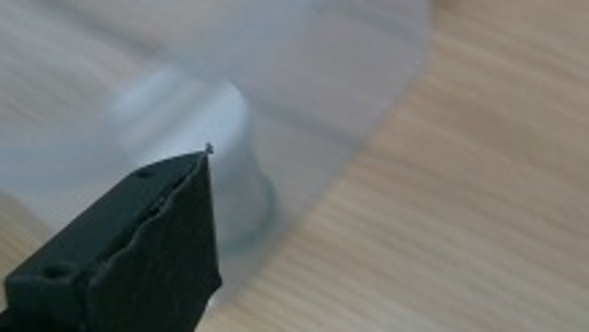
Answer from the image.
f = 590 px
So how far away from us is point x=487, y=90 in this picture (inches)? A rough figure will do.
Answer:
~10 in.
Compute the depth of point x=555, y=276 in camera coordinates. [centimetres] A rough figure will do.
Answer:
~19 cm.
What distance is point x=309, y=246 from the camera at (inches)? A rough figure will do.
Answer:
~9 in.
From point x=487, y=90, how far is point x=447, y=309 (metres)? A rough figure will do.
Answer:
~0.11 m.
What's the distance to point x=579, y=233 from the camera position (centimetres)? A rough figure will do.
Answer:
~20 cm.
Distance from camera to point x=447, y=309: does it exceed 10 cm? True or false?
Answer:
True.
